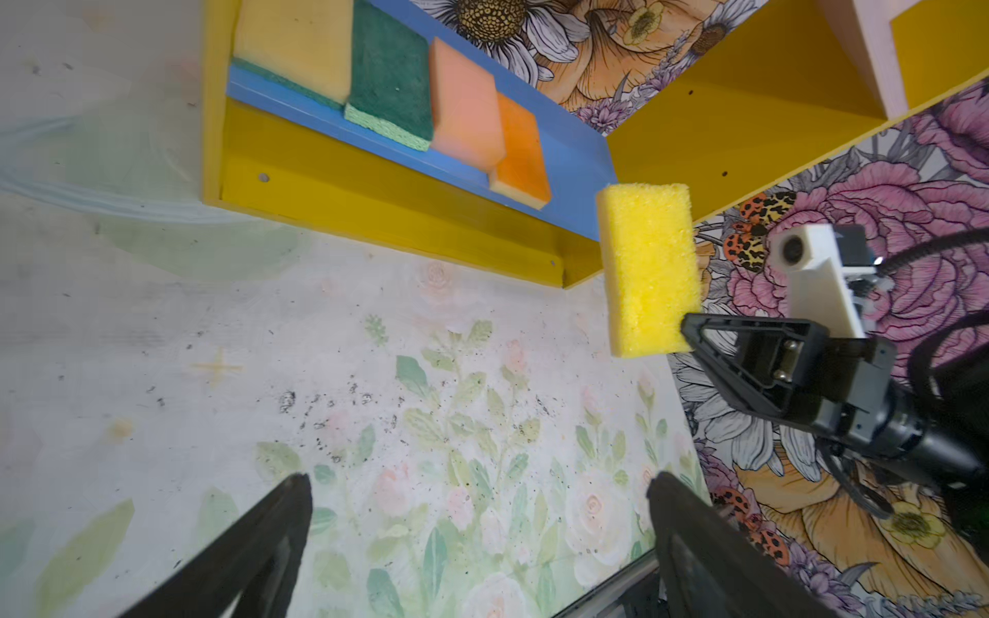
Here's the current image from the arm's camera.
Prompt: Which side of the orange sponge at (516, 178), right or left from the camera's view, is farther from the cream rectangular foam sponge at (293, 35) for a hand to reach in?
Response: right

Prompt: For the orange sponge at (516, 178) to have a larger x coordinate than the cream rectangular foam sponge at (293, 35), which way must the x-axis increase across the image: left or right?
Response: right

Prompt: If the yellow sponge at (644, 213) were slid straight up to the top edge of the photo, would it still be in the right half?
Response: yes

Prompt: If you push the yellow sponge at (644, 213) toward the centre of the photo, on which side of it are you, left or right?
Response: right

